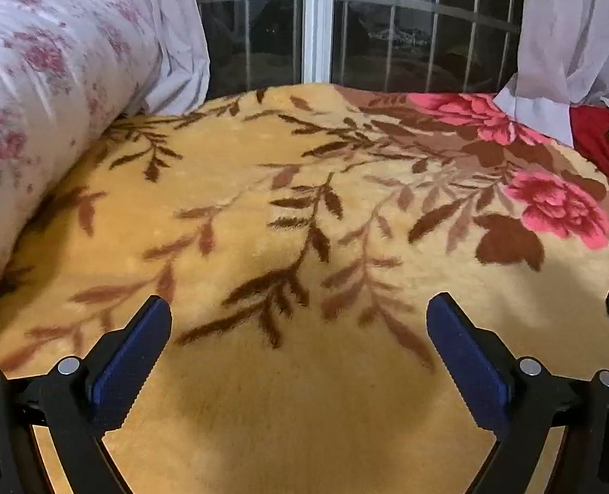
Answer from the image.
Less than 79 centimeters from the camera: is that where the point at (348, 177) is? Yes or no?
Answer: Yes
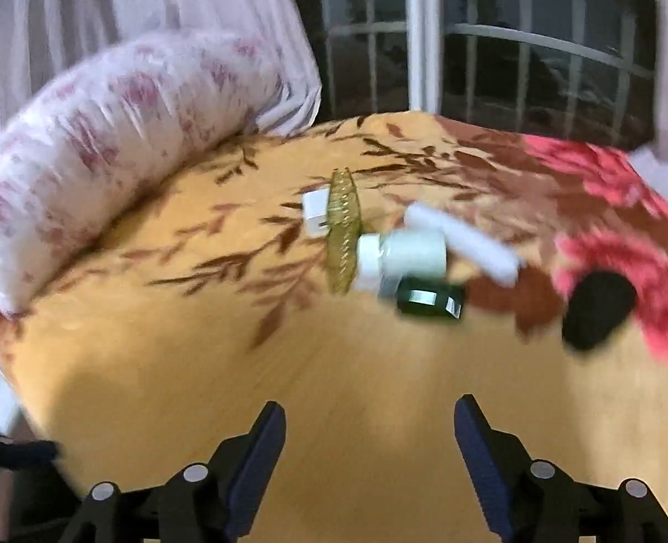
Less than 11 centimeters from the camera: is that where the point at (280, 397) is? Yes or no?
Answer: No
